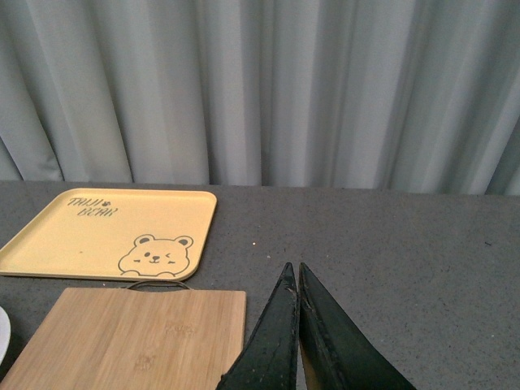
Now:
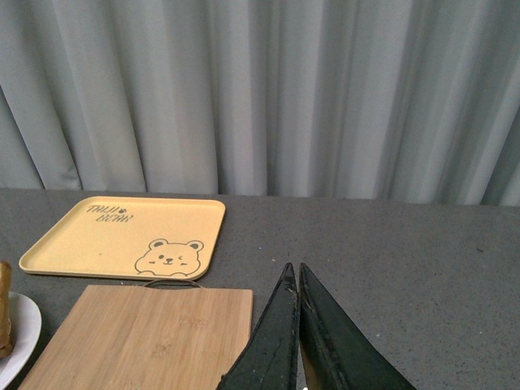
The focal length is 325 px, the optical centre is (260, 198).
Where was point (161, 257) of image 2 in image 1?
[147, 254]
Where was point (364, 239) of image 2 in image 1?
[365, 232]
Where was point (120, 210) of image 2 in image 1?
[104, 203]
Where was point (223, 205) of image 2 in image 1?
[215, 197]
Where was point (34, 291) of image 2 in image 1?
[7, 294]
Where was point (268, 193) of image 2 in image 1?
[262, 183]
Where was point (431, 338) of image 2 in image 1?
[439, 343]
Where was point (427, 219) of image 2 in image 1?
[431, 211]
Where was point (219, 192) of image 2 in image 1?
[210, 182]
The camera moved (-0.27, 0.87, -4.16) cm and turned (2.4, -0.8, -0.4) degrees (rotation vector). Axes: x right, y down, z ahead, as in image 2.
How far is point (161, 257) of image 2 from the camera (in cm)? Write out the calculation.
Same point in image 1: (147, 254)
Lens distortion: small
Without the rotation = (147, 254) rotated by (-2.4, 0.8, 0.4) degrees = (151, 267)
Parallax in x = 151 - 161 = -10 px
Pixels from centre = 151 - 260 = -109 px
Depth = (focal length * move right - pixels from centre * move ahead) / parallax = (325 * (-0.27) - (-109) * (-4.16)) / (-10) = (-87.75 - 453.44) / (-10) = -541.19 / (-10) = 54.1 cm
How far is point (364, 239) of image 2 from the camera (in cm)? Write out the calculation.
Same point in image 1: (365, 232)
Lens distortion: small
Without the rotation = (365, 232) rotated by (-2.4, 0.8, 0.4) degrees = (370, 247)
Parallax in y = 247 - 239 = 8 px, too small to triangulate
Depth by eye ≈ 57.7 cm
